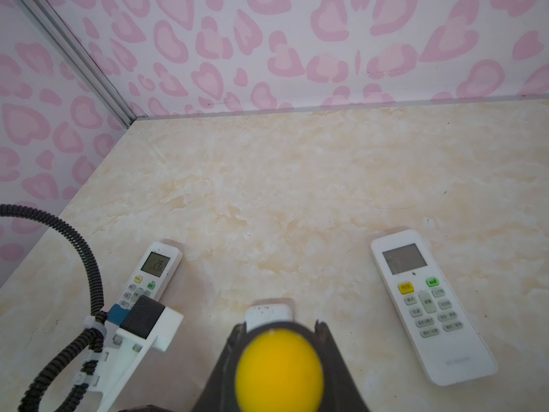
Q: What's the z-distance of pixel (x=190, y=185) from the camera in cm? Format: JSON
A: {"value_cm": 41.8}
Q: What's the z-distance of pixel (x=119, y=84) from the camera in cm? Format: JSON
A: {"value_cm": 58.0}
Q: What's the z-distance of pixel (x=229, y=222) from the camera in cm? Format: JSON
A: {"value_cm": 35.0}
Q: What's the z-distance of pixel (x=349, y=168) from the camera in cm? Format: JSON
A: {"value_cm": 35.0}
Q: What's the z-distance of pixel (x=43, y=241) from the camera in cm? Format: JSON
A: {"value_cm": 43.1}
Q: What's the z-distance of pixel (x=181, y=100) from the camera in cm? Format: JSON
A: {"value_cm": 56.5}
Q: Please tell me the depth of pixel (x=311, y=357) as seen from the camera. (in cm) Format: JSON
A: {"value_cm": 6.4}
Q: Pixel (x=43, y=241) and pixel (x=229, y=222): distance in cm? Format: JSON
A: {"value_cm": 36.9}
